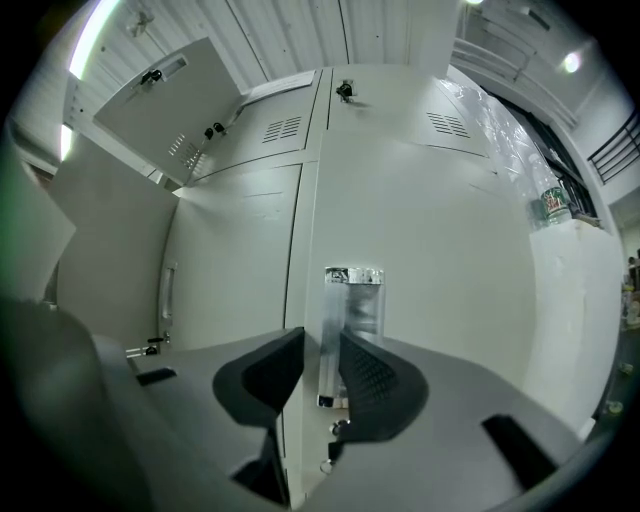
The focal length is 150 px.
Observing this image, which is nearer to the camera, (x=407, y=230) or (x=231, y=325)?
(x=407, y=230)

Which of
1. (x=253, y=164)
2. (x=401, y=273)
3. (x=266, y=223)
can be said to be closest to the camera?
(x=401, y=273)

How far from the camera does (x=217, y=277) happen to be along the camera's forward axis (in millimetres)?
177

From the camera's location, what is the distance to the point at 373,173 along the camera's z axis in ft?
0.490

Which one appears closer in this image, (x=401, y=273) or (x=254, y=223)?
(x=401, y=273)

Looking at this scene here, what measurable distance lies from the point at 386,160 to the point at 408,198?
0.178 ft

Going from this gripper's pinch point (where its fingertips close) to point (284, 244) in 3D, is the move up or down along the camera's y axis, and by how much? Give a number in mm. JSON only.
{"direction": "up", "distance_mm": 67}

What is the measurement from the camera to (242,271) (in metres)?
0.170

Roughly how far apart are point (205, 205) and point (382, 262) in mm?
284

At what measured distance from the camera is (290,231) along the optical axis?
16.8 centimetres

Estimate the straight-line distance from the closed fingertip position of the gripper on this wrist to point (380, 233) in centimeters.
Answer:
10.3

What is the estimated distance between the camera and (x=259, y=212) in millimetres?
183

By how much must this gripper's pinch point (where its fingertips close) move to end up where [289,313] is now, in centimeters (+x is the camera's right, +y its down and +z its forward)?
(-2.7, 0.5, 4.2)

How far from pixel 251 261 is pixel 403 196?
18.5 cm

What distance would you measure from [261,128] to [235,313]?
1.087 ft

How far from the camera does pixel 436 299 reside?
0.407 feet

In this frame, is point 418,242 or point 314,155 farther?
point 314,155

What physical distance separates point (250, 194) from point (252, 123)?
216 millimetres

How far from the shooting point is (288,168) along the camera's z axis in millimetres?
190

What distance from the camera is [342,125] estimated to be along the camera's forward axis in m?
0.192

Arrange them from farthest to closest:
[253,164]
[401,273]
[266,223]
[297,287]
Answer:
[253,164], [266,223], [297,287], [401,273]

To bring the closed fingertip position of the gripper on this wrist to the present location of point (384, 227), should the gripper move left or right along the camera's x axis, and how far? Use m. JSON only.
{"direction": "right", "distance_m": 0.066}

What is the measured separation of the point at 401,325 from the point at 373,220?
0.103 metres

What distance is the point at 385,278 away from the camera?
13.1 centimetres

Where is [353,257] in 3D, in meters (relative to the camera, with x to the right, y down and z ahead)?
(0.028, 0.000, 0.135)

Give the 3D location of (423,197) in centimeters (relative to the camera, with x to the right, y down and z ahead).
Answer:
(10.8, -6.5, 14.0)

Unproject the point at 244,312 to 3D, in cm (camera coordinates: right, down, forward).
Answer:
(-9.1, 6.4, 15.9)
